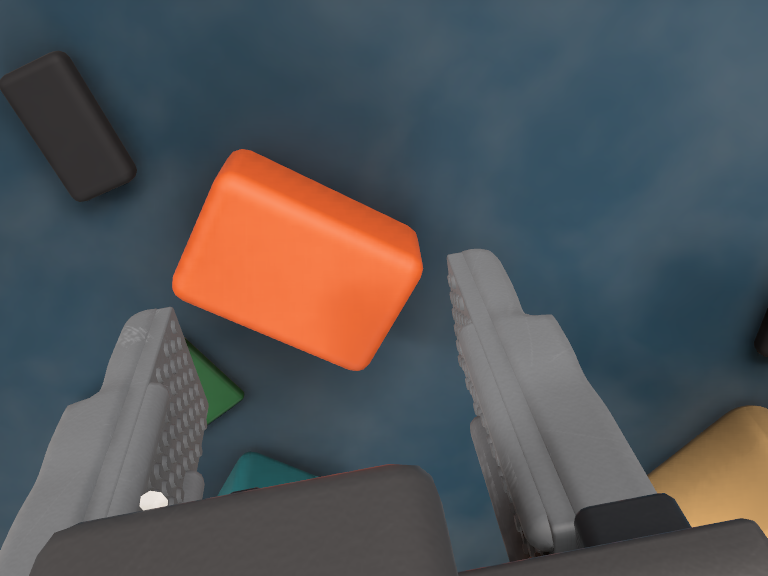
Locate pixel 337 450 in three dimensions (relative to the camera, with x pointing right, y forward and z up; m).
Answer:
(-0.016, 0.250, -0.058)

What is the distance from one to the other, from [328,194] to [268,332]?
0.137 ft

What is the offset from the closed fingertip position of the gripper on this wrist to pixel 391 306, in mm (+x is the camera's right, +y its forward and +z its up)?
(16, 34, 5)

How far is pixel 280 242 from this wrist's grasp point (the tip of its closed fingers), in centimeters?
3.5

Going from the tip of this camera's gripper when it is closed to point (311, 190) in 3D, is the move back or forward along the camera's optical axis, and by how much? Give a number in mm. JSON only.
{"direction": "forward", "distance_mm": 36}

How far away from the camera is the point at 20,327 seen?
8.84 inches

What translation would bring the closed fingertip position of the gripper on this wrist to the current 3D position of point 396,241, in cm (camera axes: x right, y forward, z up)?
(1.7, 3.4, 2.3)

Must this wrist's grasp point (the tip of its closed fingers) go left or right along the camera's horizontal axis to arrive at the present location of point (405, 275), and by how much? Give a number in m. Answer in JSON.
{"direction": "right", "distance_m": 0.019}

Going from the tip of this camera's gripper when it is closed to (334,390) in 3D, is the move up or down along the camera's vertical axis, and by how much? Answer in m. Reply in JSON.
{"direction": "down", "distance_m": 0.025}

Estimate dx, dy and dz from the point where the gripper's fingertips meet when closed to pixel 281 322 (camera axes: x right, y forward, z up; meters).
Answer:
(-0.014, 0.035, 0.001)

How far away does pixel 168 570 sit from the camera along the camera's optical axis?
49mm

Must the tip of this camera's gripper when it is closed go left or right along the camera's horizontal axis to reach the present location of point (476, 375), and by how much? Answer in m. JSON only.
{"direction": "right", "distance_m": 0.029}

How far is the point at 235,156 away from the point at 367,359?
0.067m

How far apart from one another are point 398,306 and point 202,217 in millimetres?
57

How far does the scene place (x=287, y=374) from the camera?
0.235 metres

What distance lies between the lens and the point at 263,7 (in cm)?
18.4

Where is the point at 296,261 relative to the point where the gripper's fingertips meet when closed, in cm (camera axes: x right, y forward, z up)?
(-0.9, 2.7, 1.7)

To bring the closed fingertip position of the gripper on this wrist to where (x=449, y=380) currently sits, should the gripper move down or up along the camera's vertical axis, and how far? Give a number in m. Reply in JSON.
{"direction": "down", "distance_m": 0.021}

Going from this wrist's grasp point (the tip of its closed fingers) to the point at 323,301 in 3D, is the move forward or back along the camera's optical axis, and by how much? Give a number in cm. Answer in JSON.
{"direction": "forward", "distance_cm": 3.2}

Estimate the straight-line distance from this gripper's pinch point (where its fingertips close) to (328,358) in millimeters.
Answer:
42
